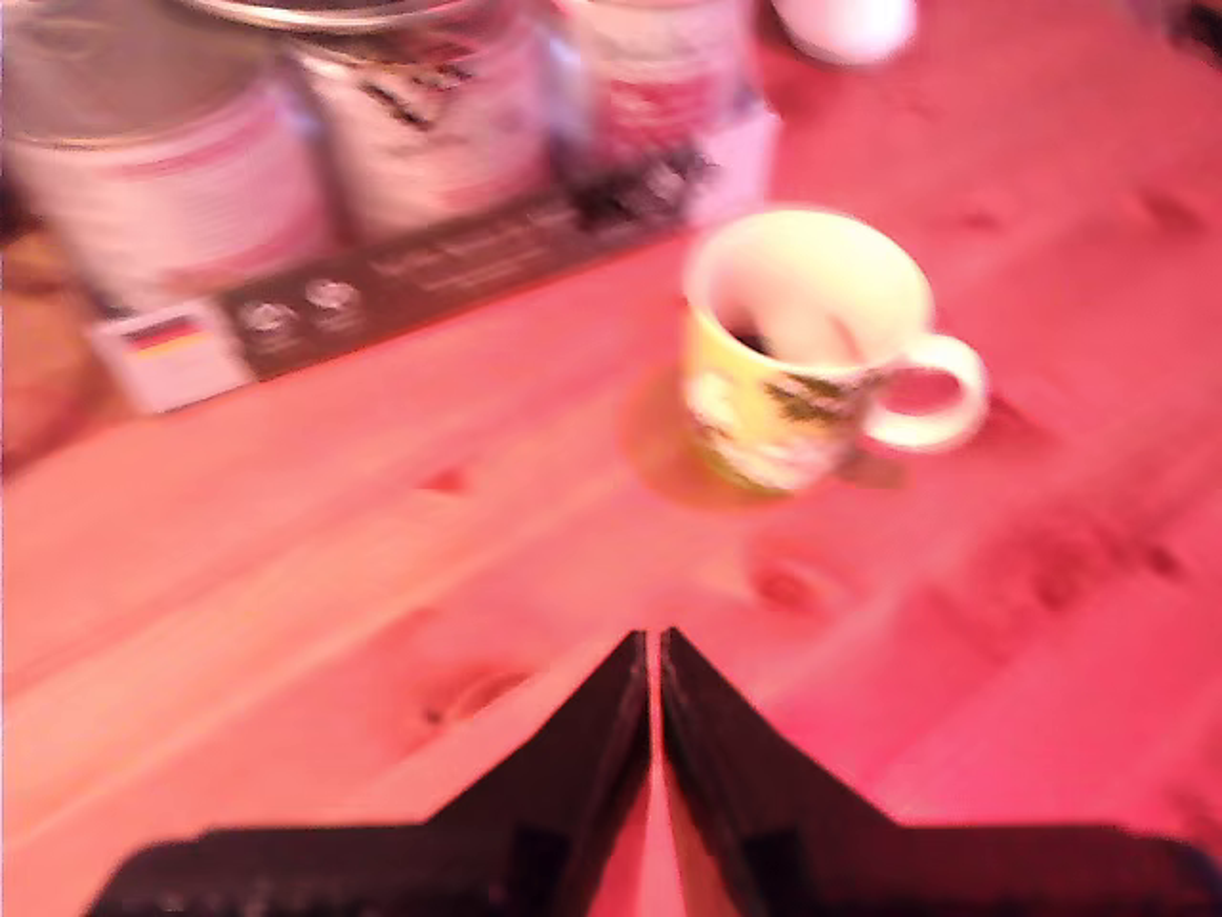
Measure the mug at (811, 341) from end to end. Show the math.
Real size ≈ 9.3 cm
Edge pixels: (682, 377), (932, 309)
Size in pixels = √((932 − 682)² + (377 − 309)²) = 259 px
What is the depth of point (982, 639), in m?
0.32
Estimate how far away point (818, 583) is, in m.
0.33
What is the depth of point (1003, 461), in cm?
36.3
